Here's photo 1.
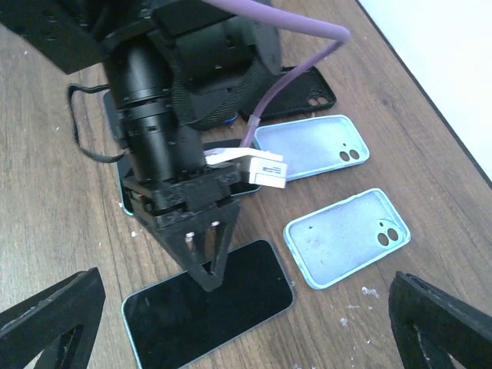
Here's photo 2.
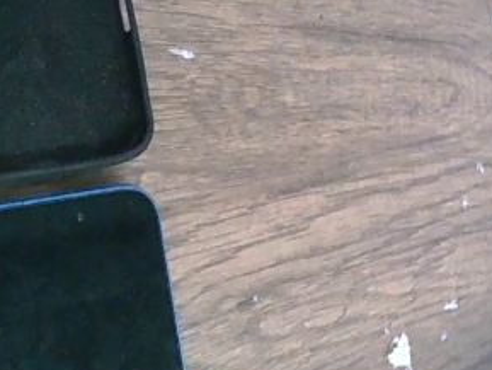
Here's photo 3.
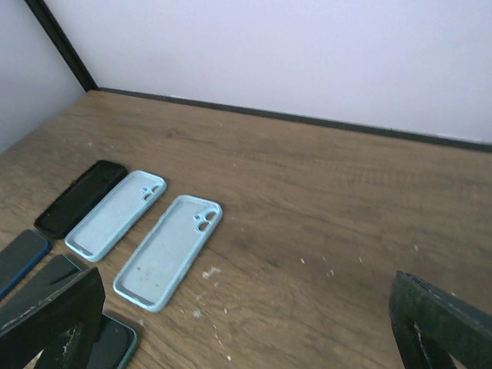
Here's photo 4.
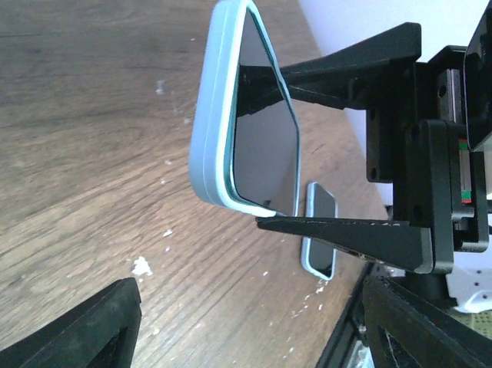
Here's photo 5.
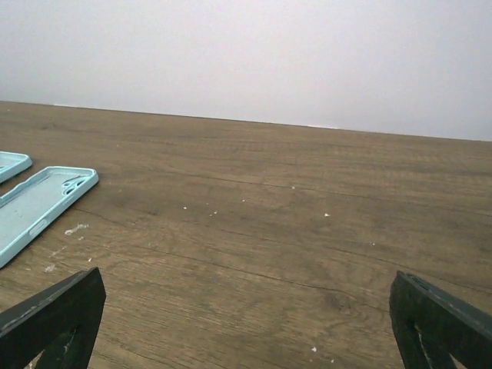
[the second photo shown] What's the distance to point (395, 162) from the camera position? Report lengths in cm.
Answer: about 31.5 cm
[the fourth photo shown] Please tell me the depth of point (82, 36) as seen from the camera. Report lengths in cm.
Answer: about 28.7 cm
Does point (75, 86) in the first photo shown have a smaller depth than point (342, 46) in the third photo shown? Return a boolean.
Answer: true
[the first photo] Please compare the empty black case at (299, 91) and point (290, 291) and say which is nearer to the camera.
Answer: point (290, 291)
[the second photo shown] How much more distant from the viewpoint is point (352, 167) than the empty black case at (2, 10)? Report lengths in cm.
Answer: about 9.0 cm
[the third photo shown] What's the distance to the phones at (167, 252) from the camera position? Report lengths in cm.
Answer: about 37.3 cm
